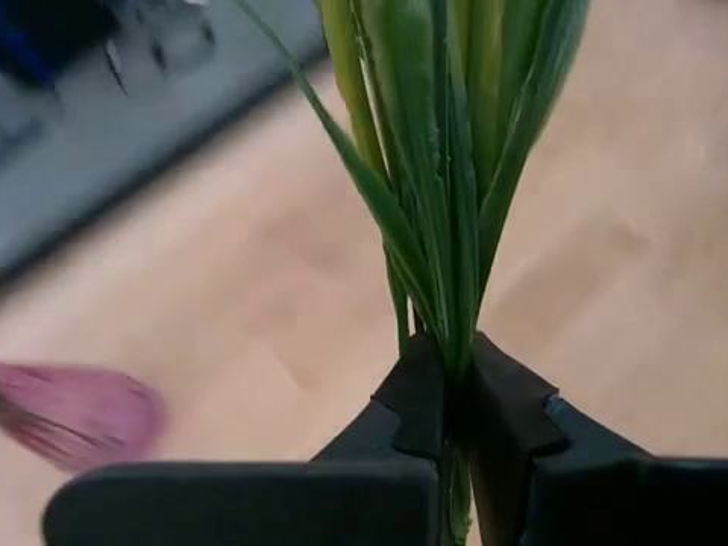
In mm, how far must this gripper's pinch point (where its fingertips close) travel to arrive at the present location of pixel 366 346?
223

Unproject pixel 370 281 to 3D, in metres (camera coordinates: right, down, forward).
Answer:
(0.006, 0.006, 0.350)

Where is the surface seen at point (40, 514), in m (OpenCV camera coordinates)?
(-0.208, 0.156, 0.328)

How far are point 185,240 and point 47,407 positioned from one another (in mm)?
151

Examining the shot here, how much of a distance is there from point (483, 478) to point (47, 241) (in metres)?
0.46

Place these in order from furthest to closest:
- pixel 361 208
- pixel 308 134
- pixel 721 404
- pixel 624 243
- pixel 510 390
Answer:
pixel 308 134
pixel 361 208
pixel 624 243
pixel 721 404
pixel 510 390

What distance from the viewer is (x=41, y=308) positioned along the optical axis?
0.40 m

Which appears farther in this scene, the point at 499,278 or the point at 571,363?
the point at 499,278

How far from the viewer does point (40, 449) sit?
1.045 ft

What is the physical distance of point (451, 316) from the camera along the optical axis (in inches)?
3.74

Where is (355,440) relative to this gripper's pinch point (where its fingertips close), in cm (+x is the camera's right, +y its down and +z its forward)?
(-1.9, 0.1, -4.6)

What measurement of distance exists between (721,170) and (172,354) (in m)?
0.41

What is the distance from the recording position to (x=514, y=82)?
92 millimetres

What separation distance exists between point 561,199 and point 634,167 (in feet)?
0.19

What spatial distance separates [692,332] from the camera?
0.28 meters

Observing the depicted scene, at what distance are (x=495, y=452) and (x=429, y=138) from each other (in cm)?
5.6

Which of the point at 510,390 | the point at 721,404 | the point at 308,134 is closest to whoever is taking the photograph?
the point at 510,390

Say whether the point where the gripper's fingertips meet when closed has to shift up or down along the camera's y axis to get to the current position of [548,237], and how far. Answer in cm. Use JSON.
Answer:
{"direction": "up", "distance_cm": 4.5}

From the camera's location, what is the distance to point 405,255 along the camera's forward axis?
9.8cm

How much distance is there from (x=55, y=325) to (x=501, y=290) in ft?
1.10

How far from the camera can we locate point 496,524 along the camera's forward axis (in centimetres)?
6.9

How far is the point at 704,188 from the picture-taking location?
0.32 metres

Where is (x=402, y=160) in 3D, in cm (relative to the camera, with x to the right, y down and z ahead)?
(0.8, -2.2, 9.4)

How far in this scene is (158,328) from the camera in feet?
1.22

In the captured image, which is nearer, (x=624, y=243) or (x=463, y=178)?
(x=463, y=178)

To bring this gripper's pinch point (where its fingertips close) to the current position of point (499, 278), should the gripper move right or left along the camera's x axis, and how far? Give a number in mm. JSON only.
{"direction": "right", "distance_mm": 75}
